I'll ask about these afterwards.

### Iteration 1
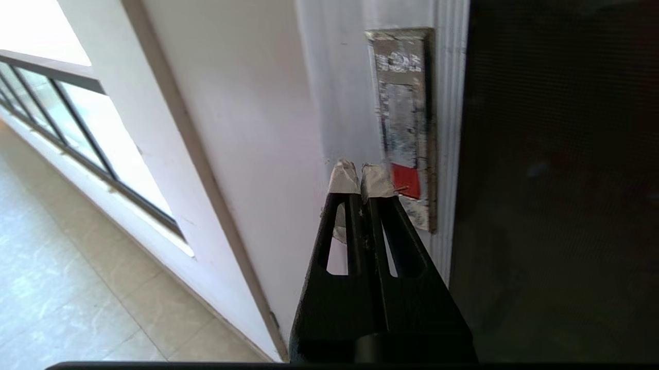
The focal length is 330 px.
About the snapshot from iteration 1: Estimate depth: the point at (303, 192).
585 mm

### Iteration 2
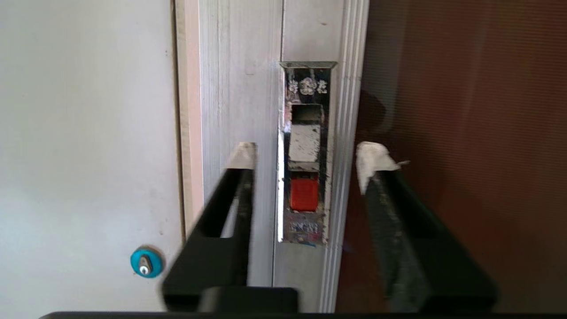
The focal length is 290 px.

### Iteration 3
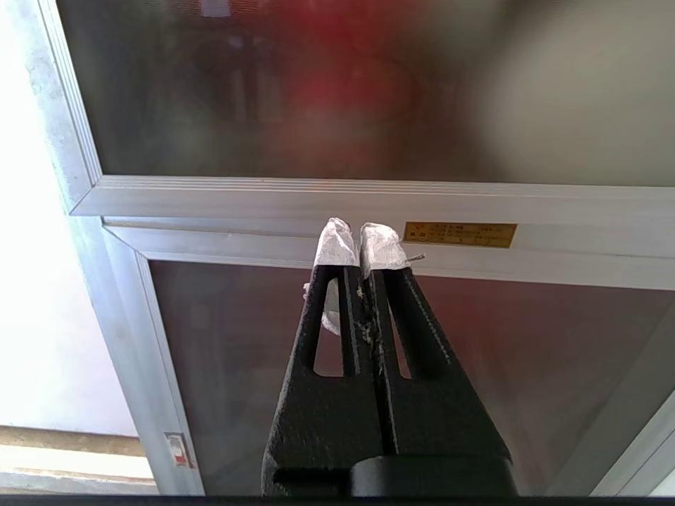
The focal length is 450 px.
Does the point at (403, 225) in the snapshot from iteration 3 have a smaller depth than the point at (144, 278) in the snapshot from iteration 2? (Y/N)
Y
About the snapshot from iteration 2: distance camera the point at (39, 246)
413 mm
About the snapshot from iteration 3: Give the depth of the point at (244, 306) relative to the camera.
426 mm
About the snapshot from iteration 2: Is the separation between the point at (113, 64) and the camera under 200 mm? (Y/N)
N
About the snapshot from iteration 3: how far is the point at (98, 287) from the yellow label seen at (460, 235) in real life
341 mm
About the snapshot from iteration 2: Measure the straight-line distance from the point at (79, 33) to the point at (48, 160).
173 mm
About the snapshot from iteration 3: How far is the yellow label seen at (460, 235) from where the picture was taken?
365 mm
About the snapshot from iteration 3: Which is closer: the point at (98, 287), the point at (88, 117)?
the point at (88, 117)
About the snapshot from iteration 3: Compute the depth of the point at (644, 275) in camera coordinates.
383 mm
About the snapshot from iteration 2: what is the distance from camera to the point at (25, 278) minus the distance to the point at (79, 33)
87 mm
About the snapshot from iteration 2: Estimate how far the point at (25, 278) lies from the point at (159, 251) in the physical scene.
217 mm
